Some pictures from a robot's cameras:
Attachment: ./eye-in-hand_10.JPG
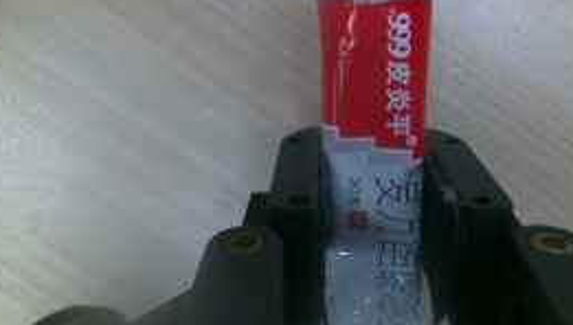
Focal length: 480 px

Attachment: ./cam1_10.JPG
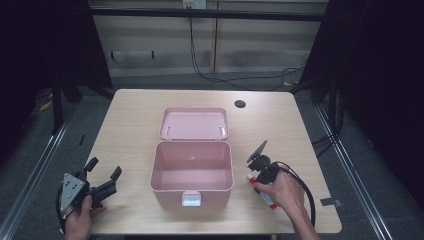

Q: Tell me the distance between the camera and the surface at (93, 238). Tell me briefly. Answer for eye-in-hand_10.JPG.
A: Somewhere near 12.1 cm.
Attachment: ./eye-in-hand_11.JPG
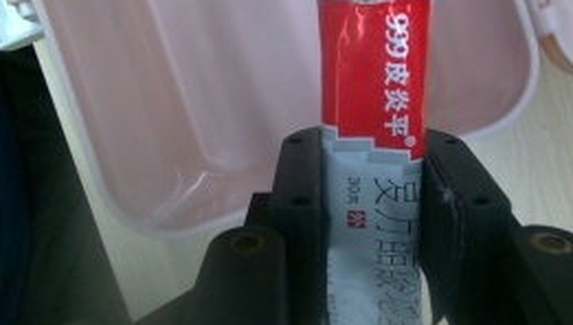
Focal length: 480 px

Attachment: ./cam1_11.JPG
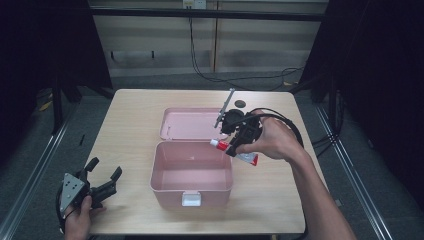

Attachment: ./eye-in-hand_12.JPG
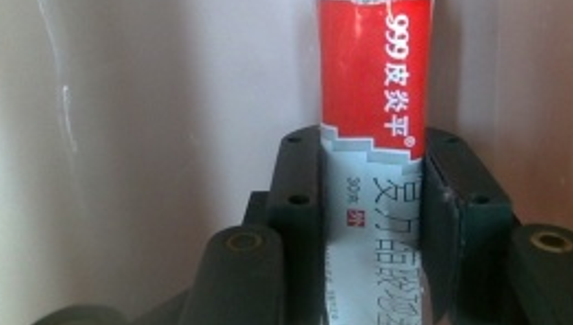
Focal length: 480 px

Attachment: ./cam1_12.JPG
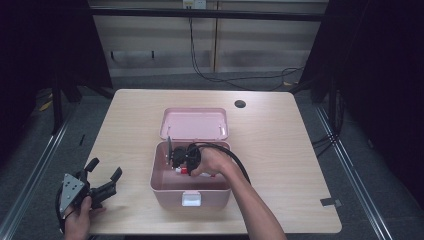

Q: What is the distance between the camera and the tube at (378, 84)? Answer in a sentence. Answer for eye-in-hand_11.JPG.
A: The tube at (378, 84) sits about 8.4 cm away.
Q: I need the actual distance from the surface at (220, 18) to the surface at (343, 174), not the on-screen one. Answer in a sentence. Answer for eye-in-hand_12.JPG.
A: My estimate is 4.4 cm.
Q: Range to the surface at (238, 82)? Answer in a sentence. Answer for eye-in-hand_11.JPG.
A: The depth is 28.8 cm.
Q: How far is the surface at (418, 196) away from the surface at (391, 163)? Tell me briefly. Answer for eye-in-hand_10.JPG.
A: About 0.8 cm, straight-line.
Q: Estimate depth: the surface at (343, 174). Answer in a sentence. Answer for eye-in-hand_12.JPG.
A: The depth is 8.6 cm.
